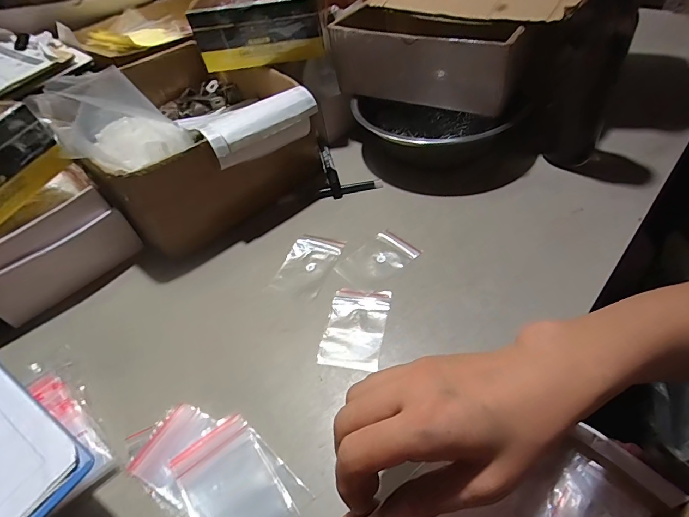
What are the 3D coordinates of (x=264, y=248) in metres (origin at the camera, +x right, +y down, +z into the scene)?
(-0.096, -0.011, 0.485)

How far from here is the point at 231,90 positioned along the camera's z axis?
674 mm

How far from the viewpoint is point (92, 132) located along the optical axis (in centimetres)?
55.2

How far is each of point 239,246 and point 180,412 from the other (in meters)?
0.210

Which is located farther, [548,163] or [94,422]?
[548,163]

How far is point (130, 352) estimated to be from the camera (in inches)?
16.07

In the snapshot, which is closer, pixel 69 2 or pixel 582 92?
pixel 582 92

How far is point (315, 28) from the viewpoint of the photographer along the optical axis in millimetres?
546

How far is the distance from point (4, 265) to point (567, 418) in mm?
525

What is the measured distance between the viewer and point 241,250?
0.495 meters

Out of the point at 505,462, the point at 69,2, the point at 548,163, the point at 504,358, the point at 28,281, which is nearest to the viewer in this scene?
the point at 505,462

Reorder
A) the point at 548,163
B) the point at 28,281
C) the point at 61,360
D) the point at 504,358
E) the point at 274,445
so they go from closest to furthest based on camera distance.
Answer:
the point at 504,358
the point at 274,445
the point at 61,360
the point at 28,281
the point at 548,163

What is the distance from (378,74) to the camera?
555 millimetres

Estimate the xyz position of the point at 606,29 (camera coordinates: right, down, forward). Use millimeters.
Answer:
(297, -258, 415)

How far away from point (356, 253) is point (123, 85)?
31.0 centimetres

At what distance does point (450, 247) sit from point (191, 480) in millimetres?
327

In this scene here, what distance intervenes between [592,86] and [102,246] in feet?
2.024

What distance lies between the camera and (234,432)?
332 mm

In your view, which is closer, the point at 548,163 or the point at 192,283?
the point at 192,283

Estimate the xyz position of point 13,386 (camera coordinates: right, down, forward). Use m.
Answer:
(-0.238, 0.093, 0.305)

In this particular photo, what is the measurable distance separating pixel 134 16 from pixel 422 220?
32.29 inches

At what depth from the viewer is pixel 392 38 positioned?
1.659 feet

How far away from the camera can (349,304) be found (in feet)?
1.332
